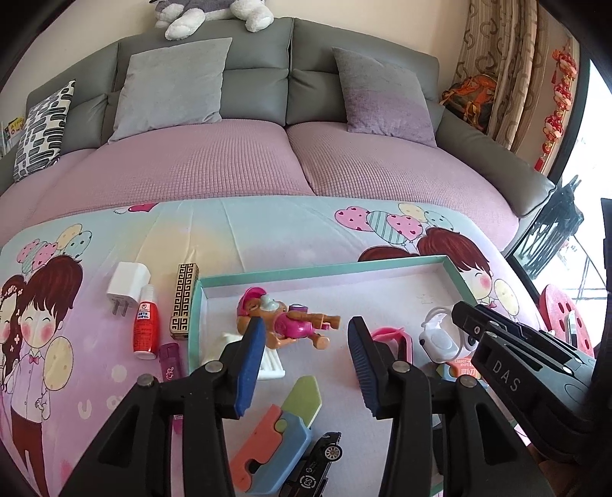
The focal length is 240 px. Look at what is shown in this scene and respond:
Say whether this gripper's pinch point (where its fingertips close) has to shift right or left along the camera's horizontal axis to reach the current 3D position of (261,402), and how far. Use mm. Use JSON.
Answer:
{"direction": "left", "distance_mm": 34}

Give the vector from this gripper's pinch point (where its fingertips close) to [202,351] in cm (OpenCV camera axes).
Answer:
(-8.4, 3.8, 4.0)

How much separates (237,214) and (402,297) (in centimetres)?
23.6

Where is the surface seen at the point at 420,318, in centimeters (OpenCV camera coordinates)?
(12.7, 6.1, 23.1)

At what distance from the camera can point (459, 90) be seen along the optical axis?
2.864 feet

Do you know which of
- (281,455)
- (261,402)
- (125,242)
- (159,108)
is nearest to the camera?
(281,455)

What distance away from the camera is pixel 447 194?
49.9cm

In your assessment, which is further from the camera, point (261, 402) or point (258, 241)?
point (258, 241)

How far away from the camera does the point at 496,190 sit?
62.2cm

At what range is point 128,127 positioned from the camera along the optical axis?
1.628 ft

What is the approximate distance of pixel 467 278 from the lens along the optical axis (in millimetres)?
278

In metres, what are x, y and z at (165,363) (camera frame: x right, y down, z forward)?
(-0.120, 0.086, 0.162)

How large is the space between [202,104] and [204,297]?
0.681 m

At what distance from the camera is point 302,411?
0.139 metres

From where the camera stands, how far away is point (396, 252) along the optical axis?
0.300 m

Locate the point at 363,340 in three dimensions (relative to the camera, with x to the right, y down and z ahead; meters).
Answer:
(0.025, 0.033, 0.094)

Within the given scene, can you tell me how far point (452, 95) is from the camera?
2.910 feet

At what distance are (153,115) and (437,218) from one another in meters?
0.826

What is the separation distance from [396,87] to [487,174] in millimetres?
493

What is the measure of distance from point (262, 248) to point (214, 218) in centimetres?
8.8

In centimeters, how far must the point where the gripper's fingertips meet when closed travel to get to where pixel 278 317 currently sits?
4.2

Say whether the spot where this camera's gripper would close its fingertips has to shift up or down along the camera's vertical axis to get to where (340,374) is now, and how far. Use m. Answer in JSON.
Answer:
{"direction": "down", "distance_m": 0.060}

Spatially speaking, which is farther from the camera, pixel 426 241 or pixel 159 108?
pixel 159 108

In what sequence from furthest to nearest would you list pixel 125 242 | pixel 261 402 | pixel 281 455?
pixel 125 242 > pixel 261 402 > pixel 281 455

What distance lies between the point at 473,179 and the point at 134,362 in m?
0.945

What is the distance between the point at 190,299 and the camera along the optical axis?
20.1 centimetres

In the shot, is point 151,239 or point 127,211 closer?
point 151,239
